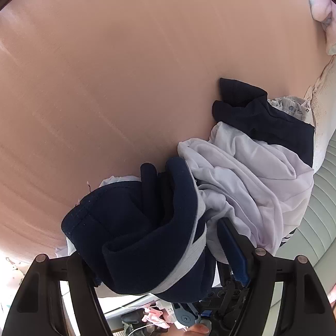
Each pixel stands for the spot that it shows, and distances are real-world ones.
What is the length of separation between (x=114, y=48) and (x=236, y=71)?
12.3 centimetres

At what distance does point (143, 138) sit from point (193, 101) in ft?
0.18

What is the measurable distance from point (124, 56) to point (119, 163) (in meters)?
0.09

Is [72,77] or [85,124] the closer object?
[72,77]

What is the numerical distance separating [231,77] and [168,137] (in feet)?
0.31

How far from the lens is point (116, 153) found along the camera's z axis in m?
0.13

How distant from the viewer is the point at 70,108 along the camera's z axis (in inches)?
3.48

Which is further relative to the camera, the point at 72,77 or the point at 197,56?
the point at 197,56

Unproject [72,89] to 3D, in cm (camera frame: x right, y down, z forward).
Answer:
(-6.2, -5.2, 8.2)

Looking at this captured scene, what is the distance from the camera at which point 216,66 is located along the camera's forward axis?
12.2 centimetres

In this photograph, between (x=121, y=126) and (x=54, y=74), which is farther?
(x=121, y=126)

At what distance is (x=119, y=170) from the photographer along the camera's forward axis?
0.14m

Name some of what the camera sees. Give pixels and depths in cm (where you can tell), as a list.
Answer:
- pink sheet [83, 91]: 8.7 cm
- checked pillow [329, 98]
- navy-and-white garment [238, 181]
- white band [186, 263]

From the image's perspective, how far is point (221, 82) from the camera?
0.441 feet

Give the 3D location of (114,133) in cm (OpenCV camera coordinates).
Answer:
(-4.1, -2.6, 11.6)

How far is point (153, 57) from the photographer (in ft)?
0.31

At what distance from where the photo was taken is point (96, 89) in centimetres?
9.1

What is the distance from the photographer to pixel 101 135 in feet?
0.37
